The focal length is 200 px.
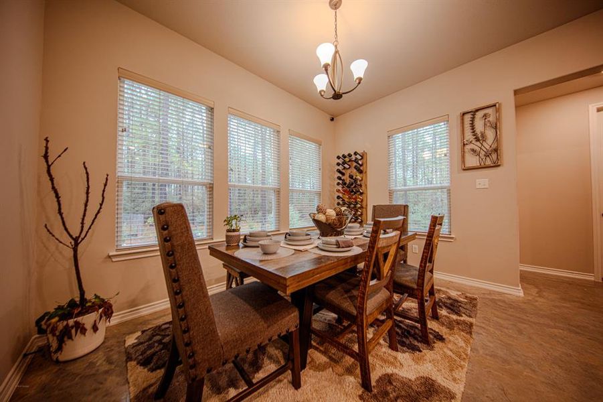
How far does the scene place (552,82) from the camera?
2.18 m

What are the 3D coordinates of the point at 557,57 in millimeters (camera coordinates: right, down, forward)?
(2658, -1493, 2107)

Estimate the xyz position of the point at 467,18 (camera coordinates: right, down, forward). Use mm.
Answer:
(1639, -1801, 2002)

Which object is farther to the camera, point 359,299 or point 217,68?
point 217,68

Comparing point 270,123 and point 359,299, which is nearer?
point 359,299

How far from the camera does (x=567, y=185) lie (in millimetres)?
2863

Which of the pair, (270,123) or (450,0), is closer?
(450,0)

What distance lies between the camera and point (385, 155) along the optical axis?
3.40 meters

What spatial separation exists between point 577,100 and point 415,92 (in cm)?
211

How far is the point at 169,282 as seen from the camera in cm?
76

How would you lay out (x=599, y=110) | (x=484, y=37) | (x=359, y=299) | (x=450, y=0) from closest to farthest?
(x=359, y=299) → (x=450, y=0) → (x=484, y=37) → (x=599, y=110)

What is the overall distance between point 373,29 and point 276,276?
2.60 metres

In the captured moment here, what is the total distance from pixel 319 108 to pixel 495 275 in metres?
3.57

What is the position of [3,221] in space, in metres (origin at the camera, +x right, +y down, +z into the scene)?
(-1.63, 0.11, 1.11)

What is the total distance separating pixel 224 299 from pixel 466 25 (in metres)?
3.31

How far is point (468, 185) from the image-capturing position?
2.63 meters

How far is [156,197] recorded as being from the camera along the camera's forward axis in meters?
2.05

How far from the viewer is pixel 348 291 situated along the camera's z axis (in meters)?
1.29

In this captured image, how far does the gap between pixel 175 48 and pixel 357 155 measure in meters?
2.93

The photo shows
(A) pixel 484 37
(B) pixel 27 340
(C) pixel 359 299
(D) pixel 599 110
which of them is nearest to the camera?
(C) pixel 359 299

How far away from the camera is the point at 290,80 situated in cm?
298

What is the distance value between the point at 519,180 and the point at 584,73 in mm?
1675

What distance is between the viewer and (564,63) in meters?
2.08
